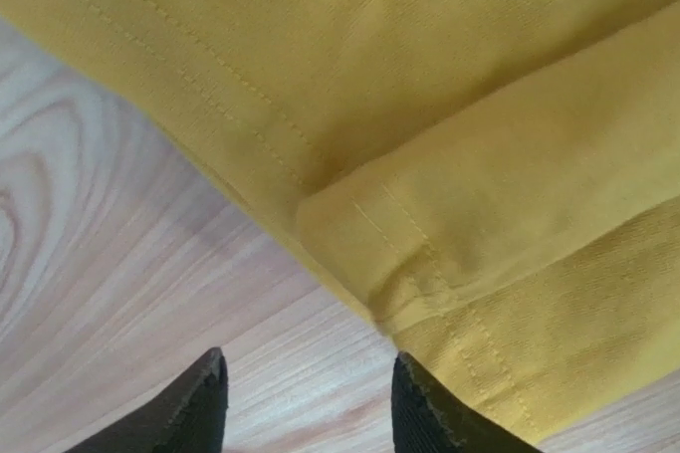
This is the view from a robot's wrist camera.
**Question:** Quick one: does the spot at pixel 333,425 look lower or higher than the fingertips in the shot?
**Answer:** In the shot, the spot at pixel 333,425 appears lower than the fingertips.

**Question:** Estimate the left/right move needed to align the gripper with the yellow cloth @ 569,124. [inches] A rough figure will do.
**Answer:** From here, 2 in right.

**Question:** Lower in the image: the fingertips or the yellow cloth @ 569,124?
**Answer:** In the image, the fingertips appear lower than the yellow cloth @ 569,124.

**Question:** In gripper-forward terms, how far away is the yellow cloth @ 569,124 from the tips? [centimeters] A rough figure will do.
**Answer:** That'd be 2 cm.

